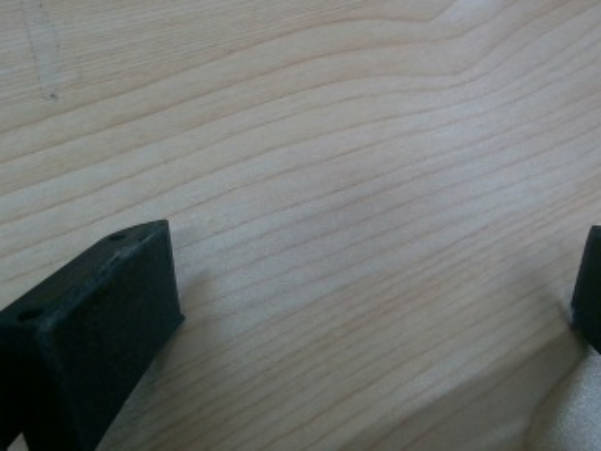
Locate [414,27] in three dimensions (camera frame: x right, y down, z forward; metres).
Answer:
(0.038, -0.066, 0.135)

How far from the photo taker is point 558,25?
0.131 meters

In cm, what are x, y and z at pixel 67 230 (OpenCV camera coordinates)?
(-6.0, 0.1, 11.2)

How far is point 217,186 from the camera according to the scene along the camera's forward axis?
0.114m

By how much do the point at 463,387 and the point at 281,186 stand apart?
2.62 inches

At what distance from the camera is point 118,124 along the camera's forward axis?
12.5 centimetres

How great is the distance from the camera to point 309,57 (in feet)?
0.431

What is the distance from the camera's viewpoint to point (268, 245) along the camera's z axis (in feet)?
0.346

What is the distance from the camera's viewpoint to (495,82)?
12.3 cm

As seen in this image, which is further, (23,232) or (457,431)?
(23,232)

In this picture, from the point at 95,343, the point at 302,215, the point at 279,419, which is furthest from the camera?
the point at 302,215

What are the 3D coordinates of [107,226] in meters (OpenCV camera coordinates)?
(-0.050, 0.000, 0.111)

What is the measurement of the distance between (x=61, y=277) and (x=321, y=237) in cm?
5.7

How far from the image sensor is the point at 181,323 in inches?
3.86

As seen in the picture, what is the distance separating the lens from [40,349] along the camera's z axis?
0.185 ft

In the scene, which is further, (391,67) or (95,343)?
(391,67)

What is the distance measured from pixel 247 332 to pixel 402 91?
8.3 centimetres

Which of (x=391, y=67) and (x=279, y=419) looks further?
(x=391, y=67)

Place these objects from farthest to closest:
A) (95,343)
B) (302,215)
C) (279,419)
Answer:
(302,215) → (279,419) → (95,343)

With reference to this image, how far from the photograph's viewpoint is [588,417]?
8.3 cm

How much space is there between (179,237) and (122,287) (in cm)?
3.8

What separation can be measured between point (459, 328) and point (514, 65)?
8.8cm

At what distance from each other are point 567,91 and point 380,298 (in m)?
0.089
